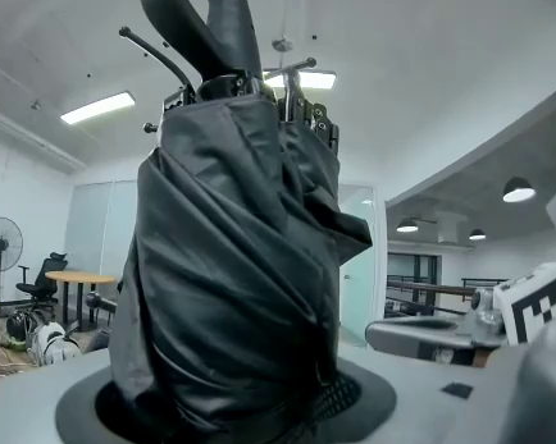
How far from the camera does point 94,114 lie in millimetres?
1697

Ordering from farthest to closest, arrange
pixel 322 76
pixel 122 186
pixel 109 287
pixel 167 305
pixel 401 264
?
pixel 401 264, pixel 122 186, pixel 109 287, pixel 322 76, pixel 167 305

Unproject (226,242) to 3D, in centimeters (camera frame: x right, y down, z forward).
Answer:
(-1.9, 0.8, 7.1)

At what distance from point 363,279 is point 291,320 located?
328.8cm

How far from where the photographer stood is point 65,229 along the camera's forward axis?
2.275 metres

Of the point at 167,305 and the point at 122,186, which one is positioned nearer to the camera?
the point at 167,305

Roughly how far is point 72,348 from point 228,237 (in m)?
1.917

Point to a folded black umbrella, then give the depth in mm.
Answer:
(232,289), 68 mm

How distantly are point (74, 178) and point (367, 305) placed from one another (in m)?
5.836

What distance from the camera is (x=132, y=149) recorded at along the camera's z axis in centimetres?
284.6

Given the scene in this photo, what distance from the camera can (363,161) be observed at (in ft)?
10.455

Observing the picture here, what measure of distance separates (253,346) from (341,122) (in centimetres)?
360.8

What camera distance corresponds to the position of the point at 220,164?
0.264ft

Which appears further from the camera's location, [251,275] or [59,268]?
[59,268]

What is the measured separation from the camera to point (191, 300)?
0.063 m

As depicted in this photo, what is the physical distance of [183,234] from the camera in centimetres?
6.9

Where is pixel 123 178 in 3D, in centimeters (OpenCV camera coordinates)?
(-264.3, -85.5, 269.3)

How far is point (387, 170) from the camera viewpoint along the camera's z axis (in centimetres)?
316.1
